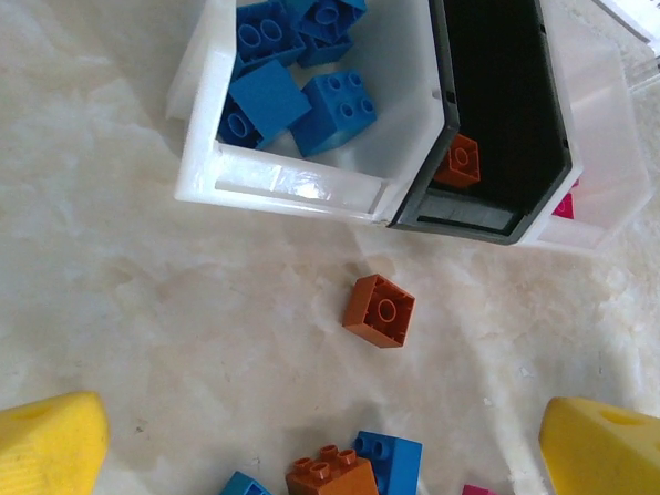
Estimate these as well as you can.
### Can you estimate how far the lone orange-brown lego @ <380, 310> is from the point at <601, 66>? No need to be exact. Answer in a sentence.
It comes to 12 inches.

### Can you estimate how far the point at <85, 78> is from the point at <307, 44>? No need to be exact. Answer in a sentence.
It comes to 5 inches.

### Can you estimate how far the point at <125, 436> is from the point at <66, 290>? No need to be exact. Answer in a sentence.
It comes to 3 inches.

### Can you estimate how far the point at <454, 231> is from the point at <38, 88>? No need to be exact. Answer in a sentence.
It comes to 9 inches.

